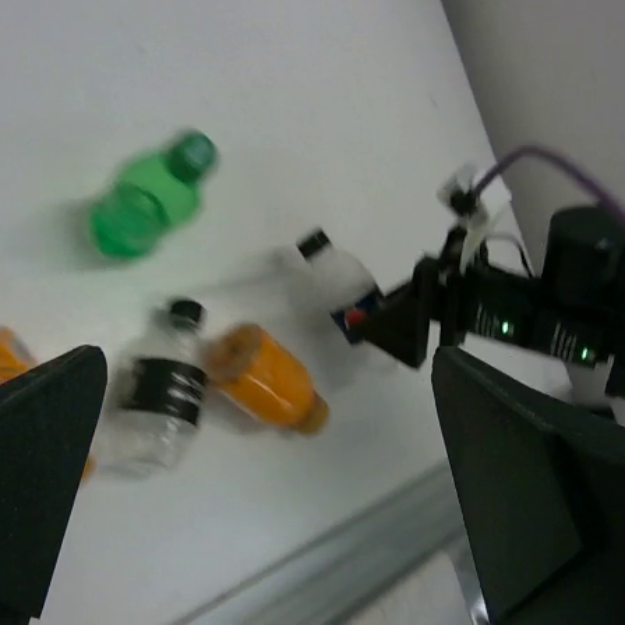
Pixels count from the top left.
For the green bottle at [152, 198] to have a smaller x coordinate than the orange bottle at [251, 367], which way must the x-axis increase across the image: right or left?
right
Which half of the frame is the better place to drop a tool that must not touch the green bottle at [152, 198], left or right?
right
